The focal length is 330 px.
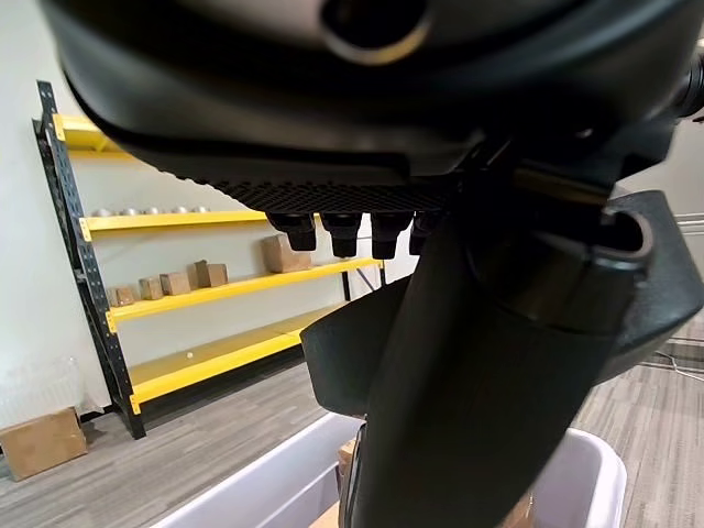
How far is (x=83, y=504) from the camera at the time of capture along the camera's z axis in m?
1.062

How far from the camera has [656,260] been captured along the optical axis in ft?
0.434

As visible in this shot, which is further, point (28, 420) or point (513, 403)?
point (28, 420)

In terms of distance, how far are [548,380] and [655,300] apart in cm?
9.1

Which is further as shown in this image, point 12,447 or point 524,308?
point 12,447

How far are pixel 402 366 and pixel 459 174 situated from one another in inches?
1.85

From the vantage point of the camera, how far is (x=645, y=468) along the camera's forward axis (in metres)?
0.920

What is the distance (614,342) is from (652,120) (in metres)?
0.042

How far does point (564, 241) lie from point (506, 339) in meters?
0.021

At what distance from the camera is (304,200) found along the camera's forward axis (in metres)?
0.085

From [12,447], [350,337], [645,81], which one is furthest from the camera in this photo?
[12,447]

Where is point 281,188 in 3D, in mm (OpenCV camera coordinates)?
(-20, -21, 77)

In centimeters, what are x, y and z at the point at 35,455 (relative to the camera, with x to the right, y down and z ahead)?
(-125.2, 67.5, 123.0)

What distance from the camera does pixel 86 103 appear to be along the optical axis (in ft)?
0.192

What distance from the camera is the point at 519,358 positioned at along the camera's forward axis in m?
0.067

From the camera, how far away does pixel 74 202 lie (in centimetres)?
135.1

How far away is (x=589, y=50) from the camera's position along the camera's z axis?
0.046m

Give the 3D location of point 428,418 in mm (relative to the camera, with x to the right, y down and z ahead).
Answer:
(15, 34, 79)

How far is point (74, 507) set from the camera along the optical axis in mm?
1051

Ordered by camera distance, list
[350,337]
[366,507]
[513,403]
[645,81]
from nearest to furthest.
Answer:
[645,81]
[513,403]
[366,507]
[350,337]

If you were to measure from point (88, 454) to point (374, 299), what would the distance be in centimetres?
178.0

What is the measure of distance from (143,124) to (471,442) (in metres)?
0.095

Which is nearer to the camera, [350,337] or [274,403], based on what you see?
[350,337]
